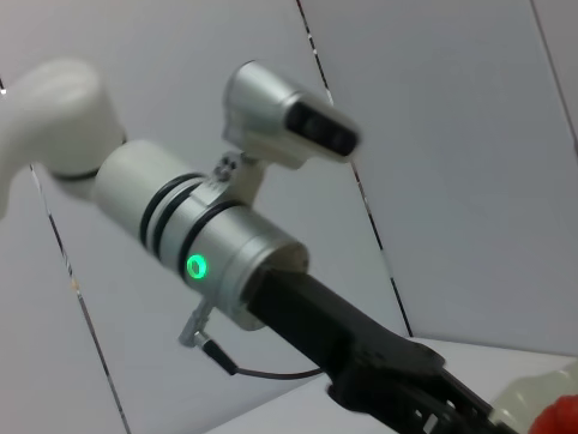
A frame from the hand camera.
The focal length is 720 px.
Measured from the camera, the point at (259, 337) is 95.2 centimeters away.
From the viewpoint of this photo, the point at (396, 107) is 86.8 centimeters away.
In this image, the depth of the point at (318, 4) is roughly 94.6 centimeters.
The point at (48, 263) is farther from the camera than the point at (555, 210) by 16.8 centimeters.
Checking the point at (36, 354) against the point at (215, 204), the one with less depth is the point at (215, 204).
The point at (318, 4) and the point at (555, 210) are 42.8 centimeters apart.
